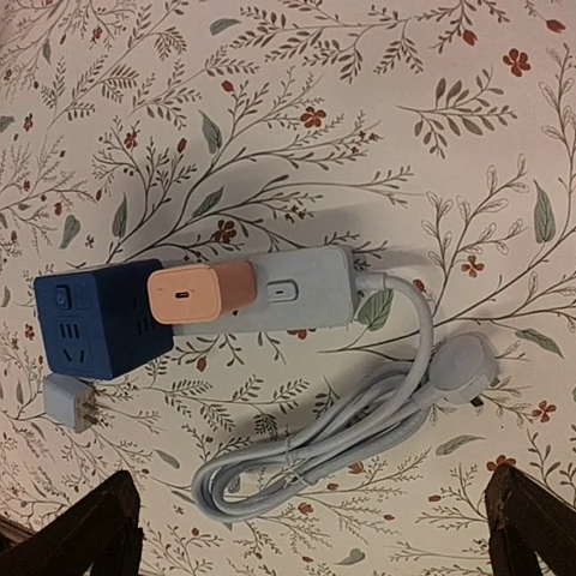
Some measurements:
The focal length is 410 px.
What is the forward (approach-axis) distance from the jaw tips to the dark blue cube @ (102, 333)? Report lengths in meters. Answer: Roughly 0.101 meters.
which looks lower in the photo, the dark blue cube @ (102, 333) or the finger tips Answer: The finger tips are lower in the photo.
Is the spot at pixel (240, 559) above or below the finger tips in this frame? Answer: The spot at pixel (240, 559) appears below the finger tips in the frame.
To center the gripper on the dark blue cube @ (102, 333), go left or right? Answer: The dark blue cube @ (102, 333)? left.
